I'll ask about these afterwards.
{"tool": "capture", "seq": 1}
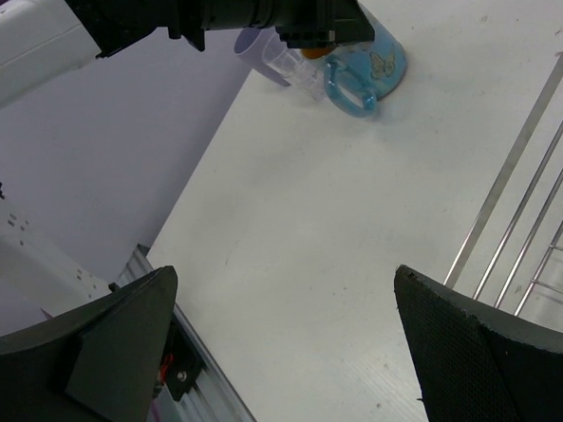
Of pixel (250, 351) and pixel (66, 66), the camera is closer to pixel (66, 66).
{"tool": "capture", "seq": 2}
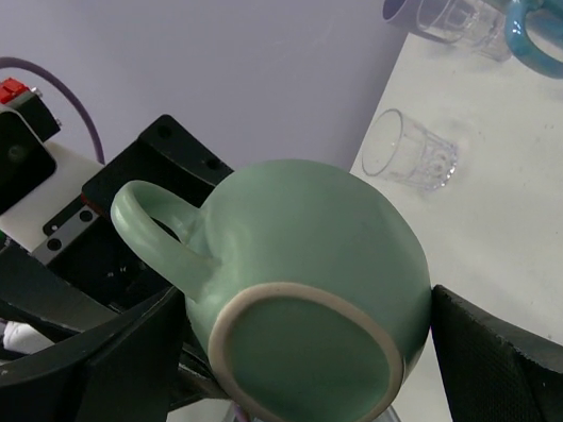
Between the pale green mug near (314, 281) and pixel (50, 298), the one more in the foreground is the pale green mug near (314, 281).
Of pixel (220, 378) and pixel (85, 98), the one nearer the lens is pixel (220, 378).
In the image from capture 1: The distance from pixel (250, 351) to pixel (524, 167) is 37 cm.
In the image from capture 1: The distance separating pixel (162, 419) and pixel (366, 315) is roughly 36 cm.
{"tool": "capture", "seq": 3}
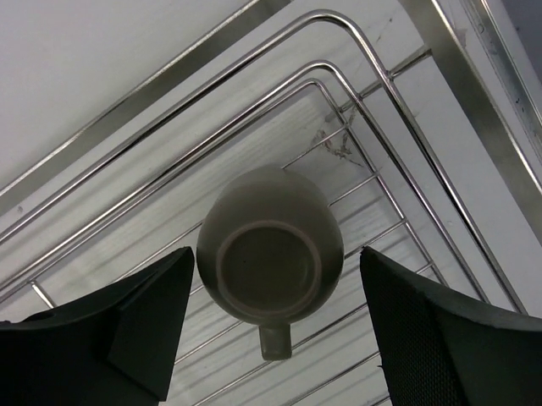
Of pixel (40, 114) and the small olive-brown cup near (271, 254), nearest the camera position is the small olive-brown cup near (271, 254).
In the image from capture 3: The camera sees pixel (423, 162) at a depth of 20 cm.
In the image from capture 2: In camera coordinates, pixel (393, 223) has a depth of 12 cm.
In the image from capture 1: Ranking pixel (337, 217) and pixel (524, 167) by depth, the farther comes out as pixel (337, 217).
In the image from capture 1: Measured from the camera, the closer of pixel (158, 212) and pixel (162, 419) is pixel (162, 419).
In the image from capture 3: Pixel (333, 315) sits 22 cm from the camera.
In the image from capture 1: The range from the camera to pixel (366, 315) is 38 cm.
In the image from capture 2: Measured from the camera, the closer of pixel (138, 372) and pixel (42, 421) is pixel (42, 421).
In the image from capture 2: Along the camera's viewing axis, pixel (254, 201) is 11 cm out.
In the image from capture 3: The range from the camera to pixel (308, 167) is 20 cm.
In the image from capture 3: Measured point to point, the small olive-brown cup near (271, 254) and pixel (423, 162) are 12 cm apart.
